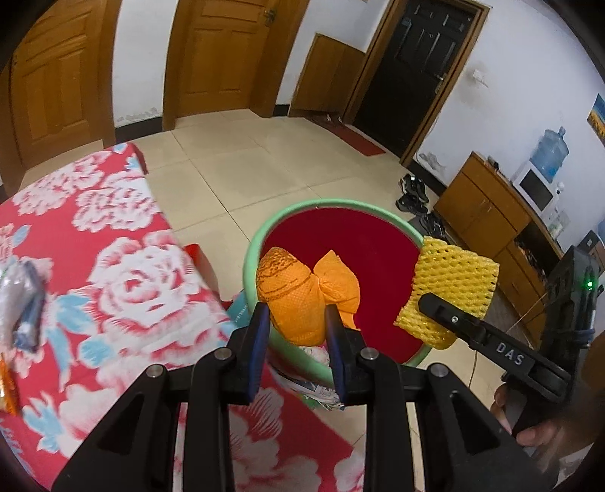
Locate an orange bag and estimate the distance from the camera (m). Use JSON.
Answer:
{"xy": [302, 291], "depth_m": 0.119}

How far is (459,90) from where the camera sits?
1.271m

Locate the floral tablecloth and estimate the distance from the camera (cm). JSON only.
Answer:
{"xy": [125, 273], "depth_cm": 14.7}

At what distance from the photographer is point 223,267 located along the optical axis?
0.816 meters

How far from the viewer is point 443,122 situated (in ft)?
5.060

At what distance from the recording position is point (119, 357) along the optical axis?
108mm

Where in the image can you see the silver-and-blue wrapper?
(25,298)

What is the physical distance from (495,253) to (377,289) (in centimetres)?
141.7

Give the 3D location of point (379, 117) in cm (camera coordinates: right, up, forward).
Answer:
(86.0, 143.1, 209.9)

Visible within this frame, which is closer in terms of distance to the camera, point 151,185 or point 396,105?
point 151,185

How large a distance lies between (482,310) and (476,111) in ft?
6.959

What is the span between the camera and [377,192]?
1.481m

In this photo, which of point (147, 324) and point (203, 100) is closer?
point (147, 324)

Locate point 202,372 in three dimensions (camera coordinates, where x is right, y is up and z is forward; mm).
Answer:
(-32, -41, 65)

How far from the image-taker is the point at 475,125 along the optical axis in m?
1.319

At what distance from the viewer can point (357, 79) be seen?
6.317ft

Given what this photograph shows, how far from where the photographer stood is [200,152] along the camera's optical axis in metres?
1.224

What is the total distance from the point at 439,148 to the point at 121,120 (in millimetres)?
2522

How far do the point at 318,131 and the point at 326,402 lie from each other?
205.7cm
